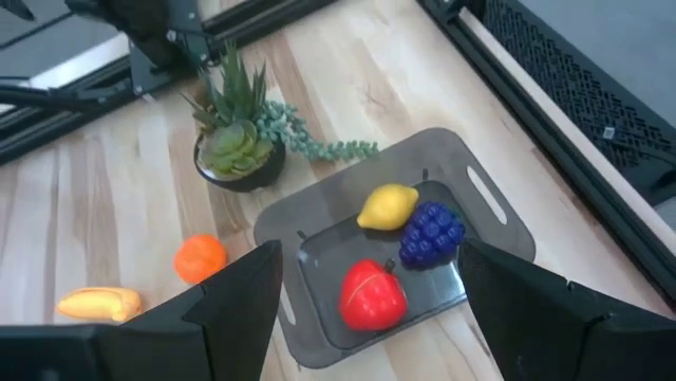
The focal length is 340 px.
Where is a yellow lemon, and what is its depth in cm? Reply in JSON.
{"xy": [391, 201], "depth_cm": 32.1}
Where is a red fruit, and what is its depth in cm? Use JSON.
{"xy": [372, 295], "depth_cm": 27.9}
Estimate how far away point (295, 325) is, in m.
0.338
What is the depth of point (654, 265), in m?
0.279
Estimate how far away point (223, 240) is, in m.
0.395
